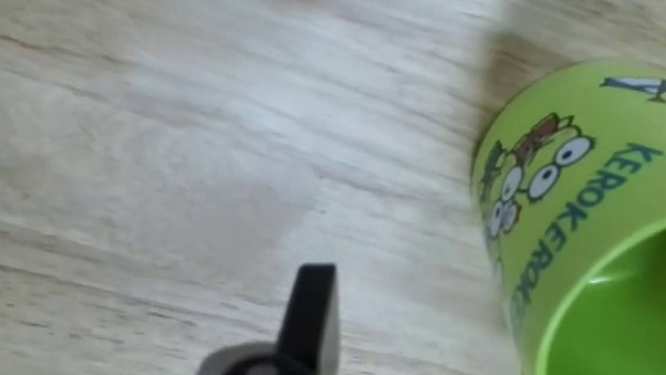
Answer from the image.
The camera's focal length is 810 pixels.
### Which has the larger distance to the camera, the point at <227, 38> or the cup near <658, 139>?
The point at <227, 38>, by depth.

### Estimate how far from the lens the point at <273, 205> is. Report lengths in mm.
I'd say 268 mm.

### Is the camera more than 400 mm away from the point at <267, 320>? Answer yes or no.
no

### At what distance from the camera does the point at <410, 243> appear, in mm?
About 275 mm.

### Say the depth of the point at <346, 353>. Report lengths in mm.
Close to 296 mm.

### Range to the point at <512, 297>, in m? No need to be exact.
0.20 m or so.

